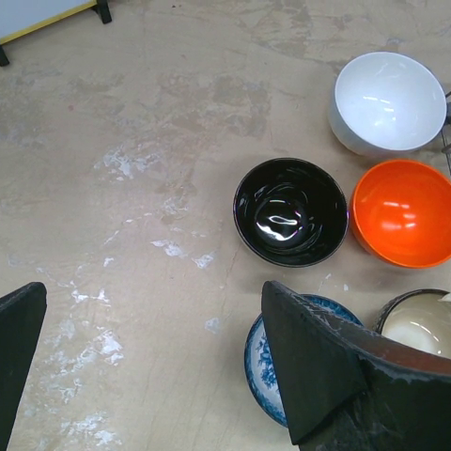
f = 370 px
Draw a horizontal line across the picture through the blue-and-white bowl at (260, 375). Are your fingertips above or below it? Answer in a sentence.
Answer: In the picture, the fingertips are above the blue-and-white bowl at (260, 375).
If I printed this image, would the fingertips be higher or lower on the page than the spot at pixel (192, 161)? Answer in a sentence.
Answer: In the image, the fingertips appear lower than the spot at pixel (192, 161).
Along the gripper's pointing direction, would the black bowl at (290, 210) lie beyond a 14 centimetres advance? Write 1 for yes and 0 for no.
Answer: 1
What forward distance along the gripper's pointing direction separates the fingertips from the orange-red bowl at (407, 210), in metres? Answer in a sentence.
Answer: Depth-wise, along the approach, the orange-red bowl at (407, 210) lies in front of the fingers by 0.191 metres.
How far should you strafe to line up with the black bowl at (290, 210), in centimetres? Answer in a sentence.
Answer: To be in line with the black bowl at (290, 210), the fingertips should slide 13.7 centimetres to the right.
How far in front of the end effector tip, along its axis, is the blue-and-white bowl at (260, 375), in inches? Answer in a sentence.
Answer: Along where the gripper points, the separation between its tips and the blue-and-white bowl at (260, 375) is 2.0 inches.
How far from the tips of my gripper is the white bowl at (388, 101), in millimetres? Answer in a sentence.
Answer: From the end effector fingertips to the white bowl at (388, 101) it is 408 millimetres.
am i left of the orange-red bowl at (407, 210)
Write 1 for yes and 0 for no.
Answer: 1
